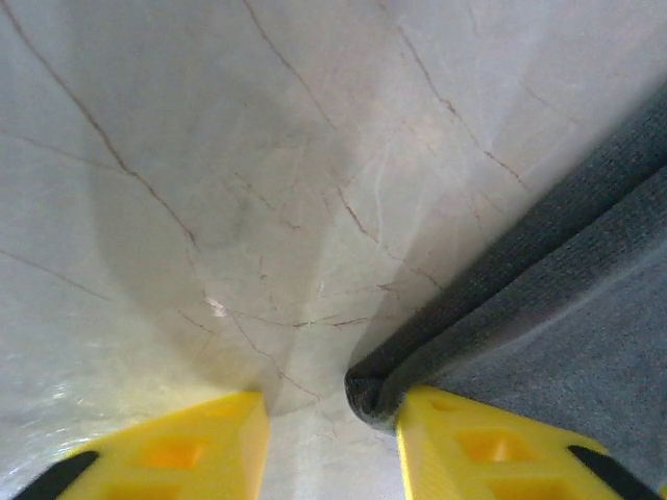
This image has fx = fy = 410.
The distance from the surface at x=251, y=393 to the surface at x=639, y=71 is 93 mm.
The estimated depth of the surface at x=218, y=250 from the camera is 63 mm.
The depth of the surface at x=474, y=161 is 70 mm.
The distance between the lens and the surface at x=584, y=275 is 77 mm.
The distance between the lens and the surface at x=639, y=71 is 70 mm.
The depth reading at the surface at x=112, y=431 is 77 mm.
